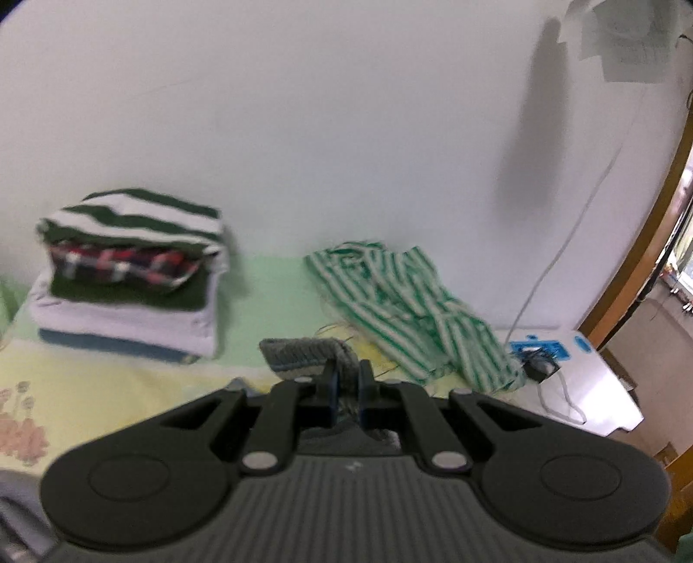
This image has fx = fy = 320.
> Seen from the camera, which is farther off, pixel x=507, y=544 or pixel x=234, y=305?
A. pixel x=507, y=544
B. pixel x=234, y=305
B
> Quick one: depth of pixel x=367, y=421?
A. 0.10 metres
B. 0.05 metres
A
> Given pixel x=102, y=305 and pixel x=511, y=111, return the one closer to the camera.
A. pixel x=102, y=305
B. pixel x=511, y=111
A
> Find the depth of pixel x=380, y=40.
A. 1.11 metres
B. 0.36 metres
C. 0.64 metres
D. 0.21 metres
B
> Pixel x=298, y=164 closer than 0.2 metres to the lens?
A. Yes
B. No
B
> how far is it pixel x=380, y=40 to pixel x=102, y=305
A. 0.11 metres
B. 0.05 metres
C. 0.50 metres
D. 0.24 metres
C
